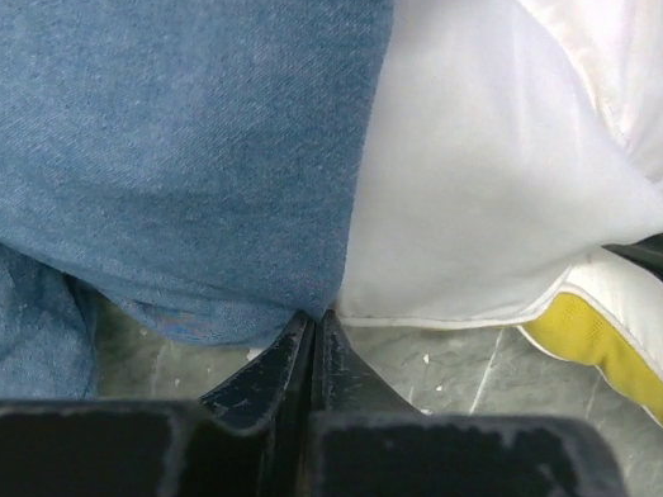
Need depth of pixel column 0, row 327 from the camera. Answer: 12.9 cm
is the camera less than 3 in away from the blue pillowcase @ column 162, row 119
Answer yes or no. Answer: no
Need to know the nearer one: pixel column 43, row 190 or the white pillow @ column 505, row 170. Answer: pixel column 43, row 190
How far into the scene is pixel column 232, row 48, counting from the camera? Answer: 9.7 cm
